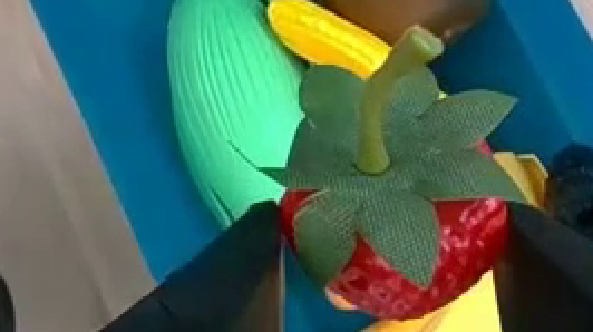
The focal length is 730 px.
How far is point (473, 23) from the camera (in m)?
0.212
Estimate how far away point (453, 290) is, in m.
0.093
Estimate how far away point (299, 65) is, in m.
0.221
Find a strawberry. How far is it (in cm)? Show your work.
Location: (397, 186)
Endpoints: (301, 99), (497, 257)
Size in the image = sqrt((497 - 301)^2 + (257 - 99)^2) = 252 px
Real size: about 3.6 cm
Depth = focal length * real size / size in the image = 730 * 3.6 / 252 = 10.4 cm
